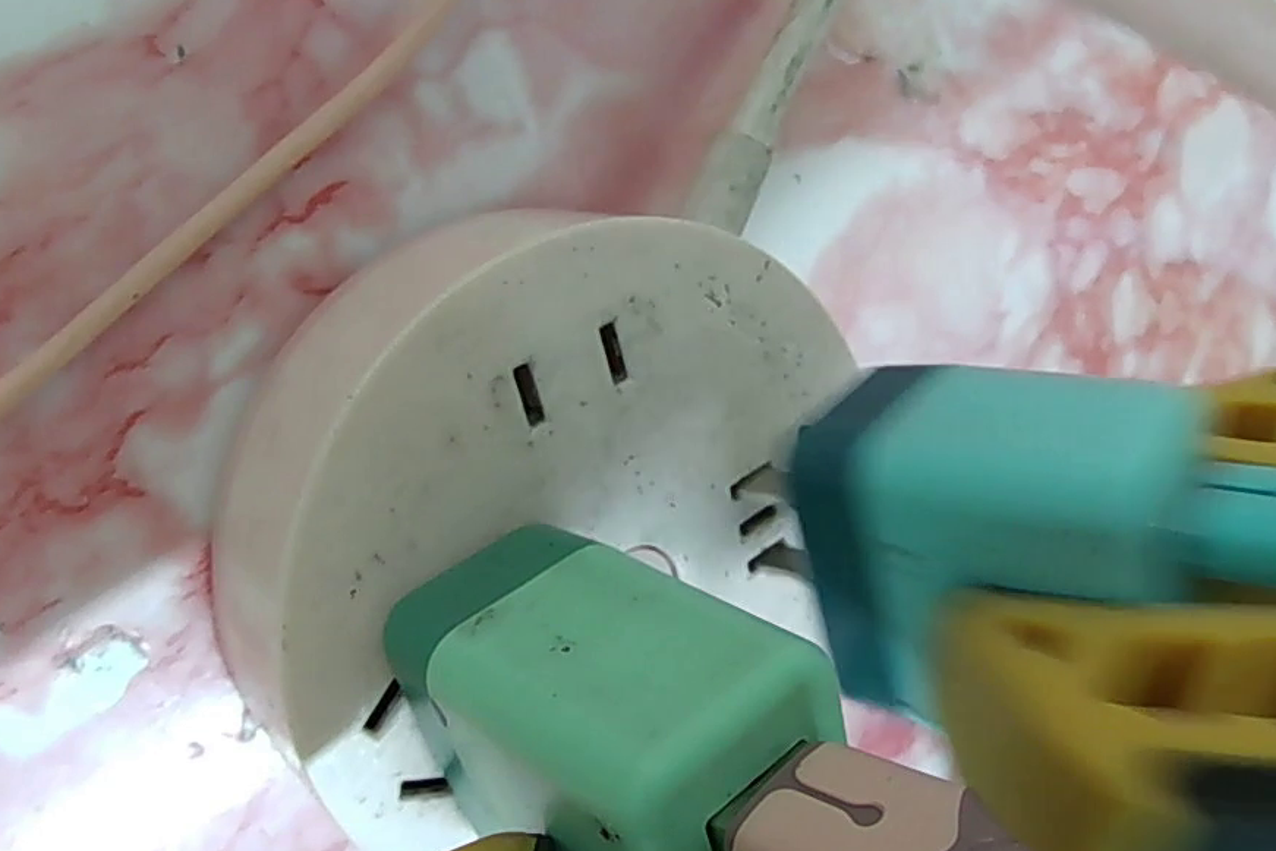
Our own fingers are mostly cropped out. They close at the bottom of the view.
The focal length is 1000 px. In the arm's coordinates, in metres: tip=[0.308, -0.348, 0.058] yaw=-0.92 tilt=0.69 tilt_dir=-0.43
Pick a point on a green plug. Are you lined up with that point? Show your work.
Green plug: pixel (630, 697)
Going straight down, the gripper lands at: (621, 839)
Offset right in the image ≈ -0.003 m
Offset up in the image ≈ 0.021 m
Image right, in the arm's axes = (cos(yaw), sin(yaw)) = (cos(-0.92), sin(-0.92)) = (0.606, -0.796)
Image up, in the arm's axes = (-sin(yaw), cos(yaw)) = (0.796, 0.606)
Move = offset right × image right + offset up × image up = -0.003 × (0.606, -0.796) + 0.021 × (0.796, 0.606) = (0.015, 0.015) m
Target = tip + move = (0.308, -0.348) + (0.015, 0.015) = (0.323, -0.333) m
Distance to move = √(0.015² + 0.015²) = 0.021 m
Lined up (within 0.02 m)? 0.021 ≥ 0.02, so no
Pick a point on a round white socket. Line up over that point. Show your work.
Round white socket: pixel (630, 289)
Going straight down, the gripper lands at: (621, 839)
Offset right in the image ≈ 0.022 m
Offset up in the image ≈ 0.052 m
Image right, in the arm's axes = (cos(yaw), sin(yaw)) = (cos(-0.92), sin(-0.92)) = (0.606, -0.796)
Image up, in the arm's axes = (-sin(yaw), cos(yaw)) = (0.796, 0.606)
Move = offset right × image right + offset up × image up = 0.022 × (0.606, -0.796) + 0.052 × (0.796, 0.606) = (0.055, 0.014) m
Target = tip + move = (0.308, -0.348) + (0.055, 0.014) = (0.363, -0.334) m
Distance to move = √(0.055² + 0.014²) = 0.057 m
Lined up before the move (within 0.02 m)? 0.057 ≥ 0.02, so no
